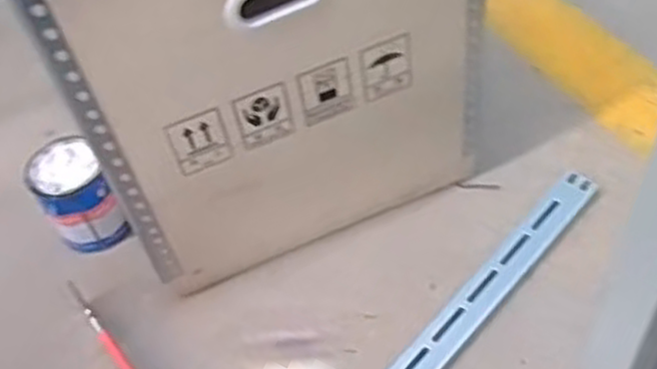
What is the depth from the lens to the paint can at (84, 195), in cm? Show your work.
Edge pixels: (49, 142), (107, 251)
Actual size across the line of sight ≈ 16.4 cm
Size in pixels = √((107 − 49)² + (251 − 142)²) = 123 px
Focal length ≈ 800 px
Distance from the camera = focal length × actual size / size in pixels = 800 × 16.4 / 123 = 106.7 cm
